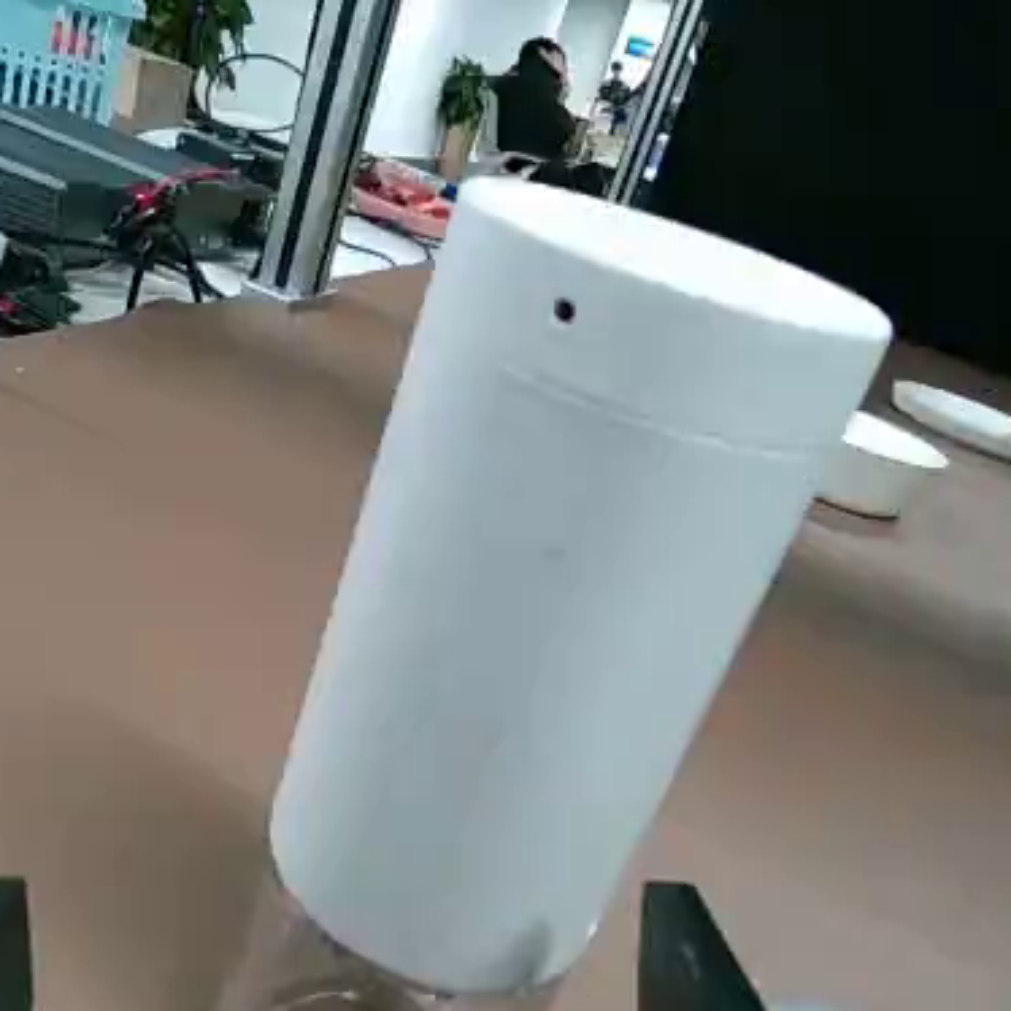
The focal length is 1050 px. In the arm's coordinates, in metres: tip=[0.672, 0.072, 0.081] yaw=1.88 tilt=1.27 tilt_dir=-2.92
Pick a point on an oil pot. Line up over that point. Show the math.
Oil pot: pixel (569, 569)
Going straight down, the gripper lands at: (341, 895)
Gap right in the image ≈ 0.015 m
Gap up in the image ≈ -0.002 m
Image right, in the arm's axes = (cos(yaw), sin(yaw)) = (cos(1.88), sin(1.88)) = (-0.304, 0.953)
Image up, in the arm's axes = (-sin(yaw), cos(yaw)) = (-0.953, -0.304)
Move = gap right × image right + gap up × image up = 0.015 × (-0.304, 0.953) + (-0.002) × (-0.953, -0.304) = (-0.003, 0.015) m
Goal = tip + move = (0.672, 0.072) + (-0.003, 0.015) = (0.669, 0.087) m
Length of the move = √((-0.003)² + 0.015²) = 0.015 m
Lined up before the move (within 0.02 m)? 0.015 < 0.02, so yes
